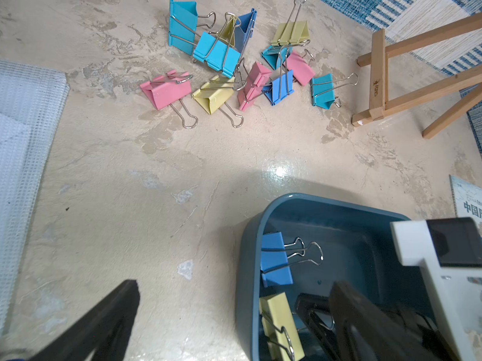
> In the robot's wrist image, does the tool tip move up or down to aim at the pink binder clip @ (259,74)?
up
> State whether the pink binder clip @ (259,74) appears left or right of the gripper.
right
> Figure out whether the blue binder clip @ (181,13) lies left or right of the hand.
left
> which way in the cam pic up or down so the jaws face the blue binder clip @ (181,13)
up
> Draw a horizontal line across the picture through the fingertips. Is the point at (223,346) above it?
no
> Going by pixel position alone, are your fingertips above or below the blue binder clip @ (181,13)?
below
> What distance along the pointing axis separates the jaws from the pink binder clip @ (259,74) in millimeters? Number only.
204
